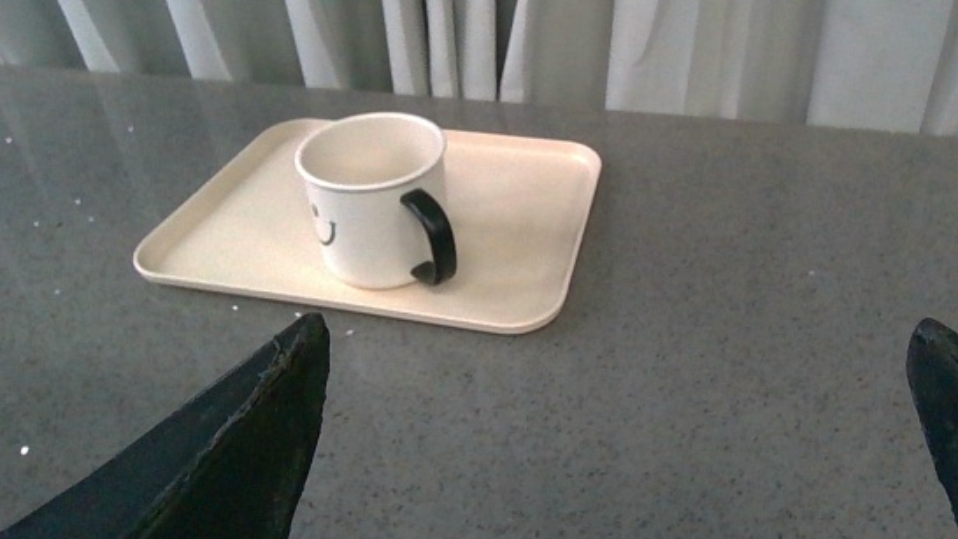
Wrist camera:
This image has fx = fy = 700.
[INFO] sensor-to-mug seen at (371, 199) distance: 42.1 cm.
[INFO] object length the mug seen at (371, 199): 12.2 cm.
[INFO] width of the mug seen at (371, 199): 8.3 cm.
